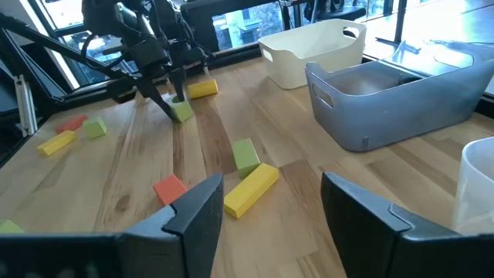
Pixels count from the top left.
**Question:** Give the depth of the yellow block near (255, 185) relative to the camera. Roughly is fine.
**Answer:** It's roughly 28 centimetres from the lens.

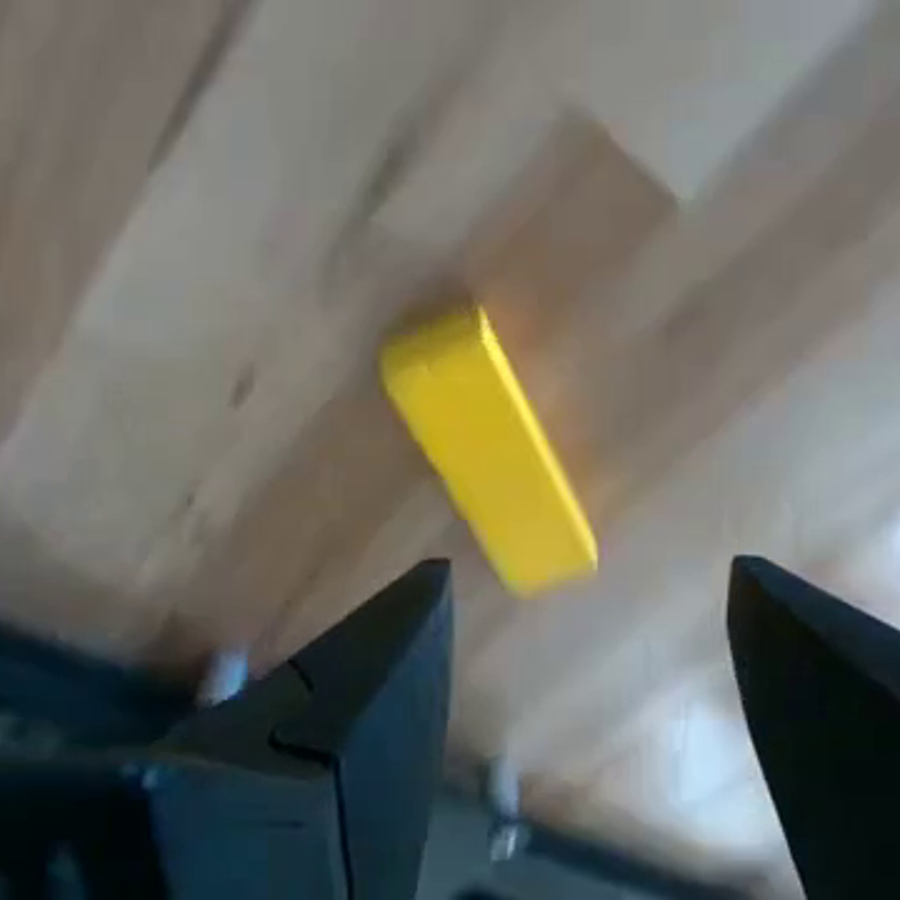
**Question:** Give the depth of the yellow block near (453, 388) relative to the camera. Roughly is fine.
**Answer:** It's roughly 18 centimetres from the lens.

